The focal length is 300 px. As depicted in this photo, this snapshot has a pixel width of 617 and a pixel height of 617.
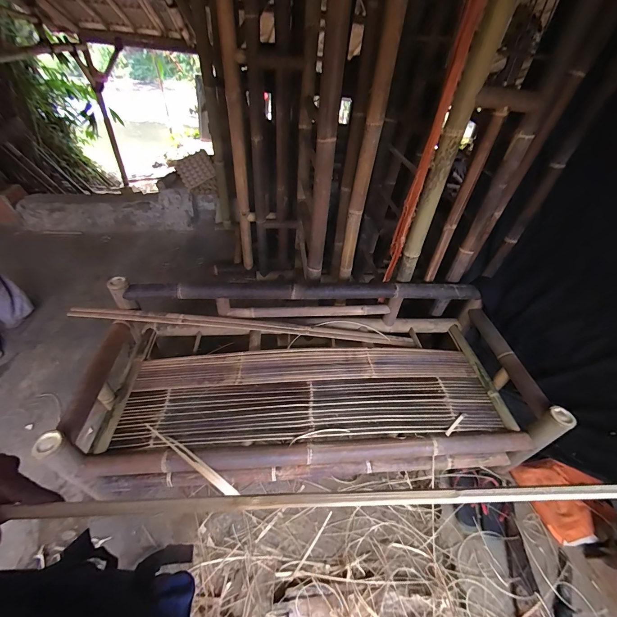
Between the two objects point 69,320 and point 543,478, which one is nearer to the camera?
point 543,478

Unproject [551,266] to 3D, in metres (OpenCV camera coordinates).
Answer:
(1.237, -0.212, 1.544)

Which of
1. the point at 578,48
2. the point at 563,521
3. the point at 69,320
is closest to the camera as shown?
the point at 578,48

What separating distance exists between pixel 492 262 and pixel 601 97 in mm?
663

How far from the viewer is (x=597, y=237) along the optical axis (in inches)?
58.47

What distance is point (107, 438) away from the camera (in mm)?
1031

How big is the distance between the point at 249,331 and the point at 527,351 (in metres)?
1.37

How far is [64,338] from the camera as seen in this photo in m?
1.70

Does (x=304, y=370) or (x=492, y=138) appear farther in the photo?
(x=304, y=370)

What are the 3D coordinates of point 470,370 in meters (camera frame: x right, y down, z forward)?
(0.709, 0.272, 1.327)

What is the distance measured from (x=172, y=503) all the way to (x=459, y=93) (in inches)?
65.31

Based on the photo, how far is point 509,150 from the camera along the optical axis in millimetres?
1024

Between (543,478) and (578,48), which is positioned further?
(543,478)

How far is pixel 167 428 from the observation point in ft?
3.53

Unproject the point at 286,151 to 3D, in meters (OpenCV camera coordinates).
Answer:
(-0.121, -0.852, 1.644)

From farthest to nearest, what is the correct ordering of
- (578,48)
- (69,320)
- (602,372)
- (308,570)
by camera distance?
(69,320) > (602,372) > (308,570) > (578,48)

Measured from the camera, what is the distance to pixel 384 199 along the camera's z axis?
69.47 inches

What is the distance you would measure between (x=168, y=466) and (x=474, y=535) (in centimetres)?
113.8

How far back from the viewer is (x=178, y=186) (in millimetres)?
2526

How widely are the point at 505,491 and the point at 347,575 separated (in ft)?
3.25

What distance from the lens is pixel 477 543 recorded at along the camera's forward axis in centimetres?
111.3

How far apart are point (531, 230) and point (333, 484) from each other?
161.7 centimetres

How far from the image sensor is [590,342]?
1338mm
